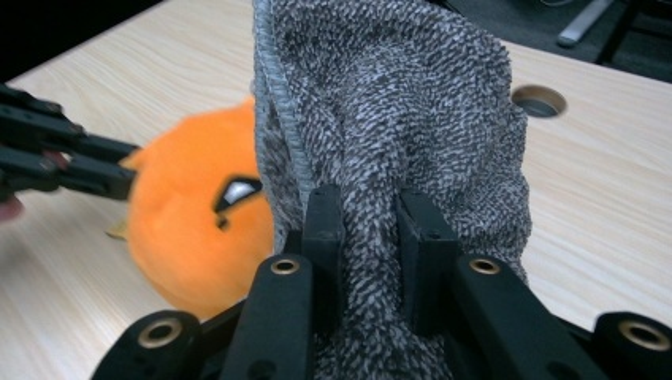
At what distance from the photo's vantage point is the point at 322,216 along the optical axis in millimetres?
81

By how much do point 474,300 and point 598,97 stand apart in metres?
0.366

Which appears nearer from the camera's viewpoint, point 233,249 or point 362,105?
point 362,105

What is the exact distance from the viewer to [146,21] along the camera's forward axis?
501 millimetres

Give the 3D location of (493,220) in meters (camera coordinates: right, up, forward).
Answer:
(0.050, -0.010, 0.108)

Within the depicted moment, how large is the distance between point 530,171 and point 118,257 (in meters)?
0.337

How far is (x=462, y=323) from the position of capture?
0.227 feet

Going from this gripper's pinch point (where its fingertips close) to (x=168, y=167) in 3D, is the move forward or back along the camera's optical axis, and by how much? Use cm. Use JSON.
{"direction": "forward", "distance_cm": 7.3}

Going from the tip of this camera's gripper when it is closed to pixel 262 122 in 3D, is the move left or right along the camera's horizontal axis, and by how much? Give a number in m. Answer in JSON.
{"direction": "left", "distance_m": 0.030}

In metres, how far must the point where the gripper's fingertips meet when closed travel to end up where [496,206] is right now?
0.044

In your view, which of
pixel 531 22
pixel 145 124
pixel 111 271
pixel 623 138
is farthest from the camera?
pixel 531 22

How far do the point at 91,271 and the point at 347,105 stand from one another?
268 mm

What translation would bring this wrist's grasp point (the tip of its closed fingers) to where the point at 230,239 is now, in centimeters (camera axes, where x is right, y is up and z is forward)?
(-6.1, -1.9, 6.1)

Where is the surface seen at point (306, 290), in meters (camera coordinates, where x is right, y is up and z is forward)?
(-0.005, -0.018, 0.062)

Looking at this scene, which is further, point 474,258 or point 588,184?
point 588,184

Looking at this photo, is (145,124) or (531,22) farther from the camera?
(531,22)

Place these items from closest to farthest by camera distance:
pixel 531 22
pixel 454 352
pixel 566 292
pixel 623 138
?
1. pixel 454 352
2. pixel 566 292
3. pixel 623 138
4. pixel 531 22

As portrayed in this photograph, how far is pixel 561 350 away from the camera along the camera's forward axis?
0.048 meters

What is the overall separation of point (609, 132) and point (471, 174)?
11.10 inches

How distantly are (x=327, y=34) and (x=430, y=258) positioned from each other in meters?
0.068

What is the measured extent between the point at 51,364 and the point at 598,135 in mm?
452

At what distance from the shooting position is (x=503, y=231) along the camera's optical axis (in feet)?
0.357

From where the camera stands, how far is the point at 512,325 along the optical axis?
54 millimetres

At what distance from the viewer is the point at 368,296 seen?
0.081m

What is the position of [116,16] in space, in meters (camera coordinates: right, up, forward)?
(-0.362, 0.287, 0.566)

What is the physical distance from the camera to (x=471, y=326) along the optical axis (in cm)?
6.1

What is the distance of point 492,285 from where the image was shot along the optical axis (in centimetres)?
6.4
